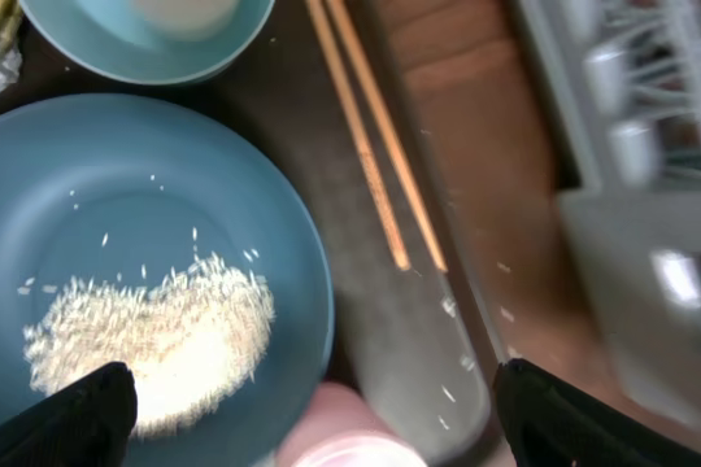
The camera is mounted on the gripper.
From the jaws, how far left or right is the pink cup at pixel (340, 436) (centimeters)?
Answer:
1.2 to the right
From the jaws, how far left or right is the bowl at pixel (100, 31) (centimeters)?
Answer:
10.4 to the left
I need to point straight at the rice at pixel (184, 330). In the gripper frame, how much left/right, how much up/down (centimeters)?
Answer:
7.2 to the left, then 8.2 down
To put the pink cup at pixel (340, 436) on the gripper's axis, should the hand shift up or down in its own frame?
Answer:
down
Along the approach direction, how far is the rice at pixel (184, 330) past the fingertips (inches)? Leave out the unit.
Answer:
4.7
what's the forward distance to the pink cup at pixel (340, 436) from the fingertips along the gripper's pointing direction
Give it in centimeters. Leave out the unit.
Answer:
5.2
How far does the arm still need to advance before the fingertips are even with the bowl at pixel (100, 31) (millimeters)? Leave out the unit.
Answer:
156
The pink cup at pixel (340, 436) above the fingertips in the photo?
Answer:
no
